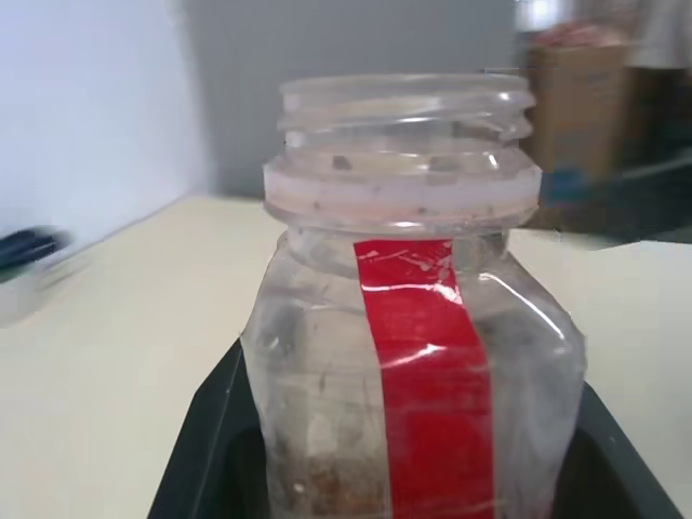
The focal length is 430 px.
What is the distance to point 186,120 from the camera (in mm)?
750

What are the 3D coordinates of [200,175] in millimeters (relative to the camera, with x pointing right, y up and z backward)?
(-273, 166, -804)

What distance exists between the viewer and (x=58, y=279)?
515mm

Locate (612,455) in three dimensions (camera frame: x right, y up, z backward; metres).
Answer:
(0.039, -0.028, -0.062)

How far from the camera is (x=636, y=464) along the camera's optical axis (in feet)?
0.200

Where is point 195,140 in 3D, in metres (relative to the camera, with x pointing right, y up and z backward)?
(-0.273, 0.226, -0.776)

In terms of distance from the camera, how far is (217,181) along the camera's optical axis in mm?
829

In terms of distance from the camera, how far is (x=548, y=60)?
33.23 inches

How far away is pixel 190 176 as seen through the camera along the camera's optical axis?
0.779 metres

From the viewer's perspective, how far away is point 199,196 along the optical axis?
2.548 feet

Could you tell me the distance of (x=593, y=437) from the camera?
0.213ft

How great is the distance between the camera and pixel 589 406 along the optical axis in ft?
0.228
